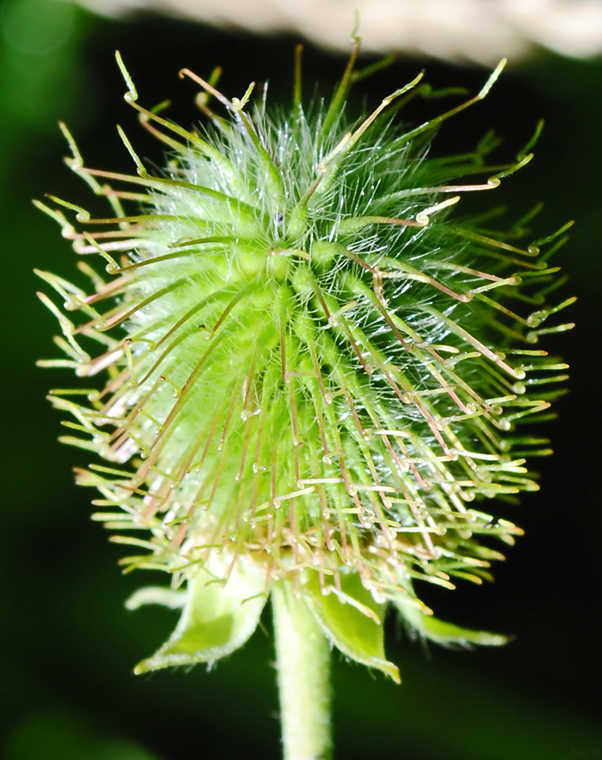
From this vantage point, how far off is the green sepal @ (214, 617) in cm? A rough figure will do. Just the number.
4

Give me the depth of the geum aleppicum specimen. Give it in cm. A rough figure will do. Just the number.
4

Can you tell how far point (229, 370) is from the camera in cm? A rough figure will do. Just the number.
4

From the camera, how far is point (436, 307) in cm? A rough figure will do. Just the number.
4

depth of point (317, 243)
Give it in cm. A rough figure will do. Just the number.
4

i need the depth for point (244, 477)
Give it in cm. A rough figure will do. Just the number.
4

